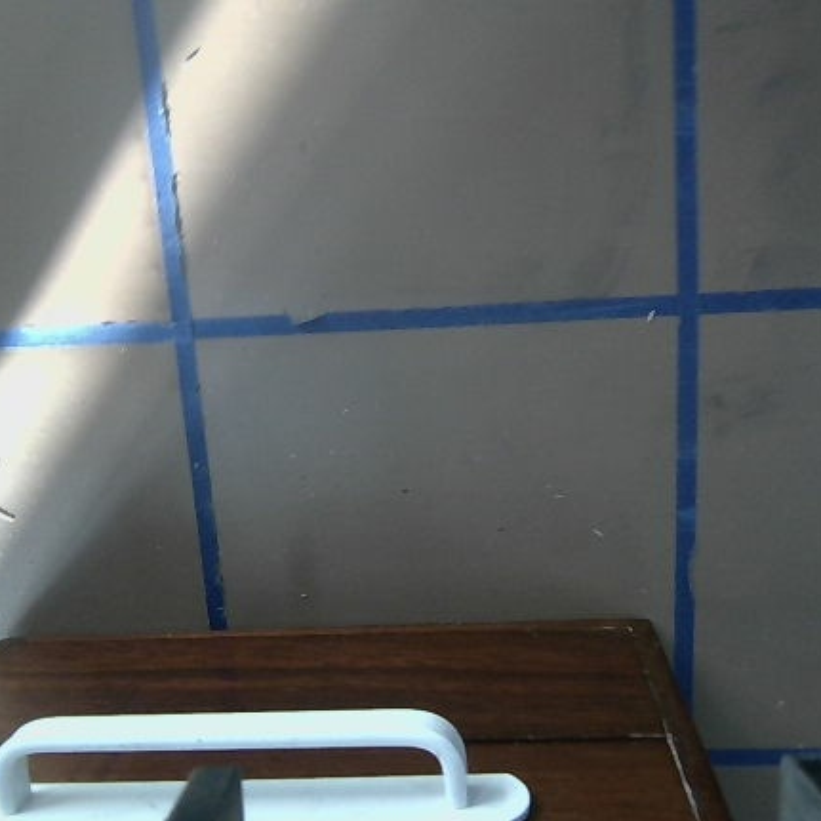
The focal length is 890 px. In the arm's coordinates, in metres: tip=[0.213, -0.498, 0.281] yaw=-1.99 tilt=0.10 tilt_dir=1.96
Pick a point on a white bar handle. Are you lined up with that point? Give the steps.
White bar handle: pixel (380, 728)
Spot straight below the gripper: (507, 477)
Offset right in the image ≈ -0.043 m
Offset up in the image ≈ -0.054 m
Image right, in the arm's axes = (cos(yaw), sin(yaw)) = (cos(-1.99), sin(-1.99)) = (-0.407, -0.913)
Image up, in the arm's axes = (-sin(yaw), cos(yaw)) = (0.913, -0.407)
Move = offset right × image right + offset up × image up = -0.043 × (-0.407, -0.913) + (-0.054) × (0.913, -0.407) = (-0.032, 0.061) m
Target = tip + move = (0.213, -0.498) + (-0.032, 0.061) = (0.181, -0.437) m
Length of the move = √((-0.032)² + 0.061²) = 0.069 m
Lined up (within 0.02 m)? 0.069 ≥ 0.02, so no
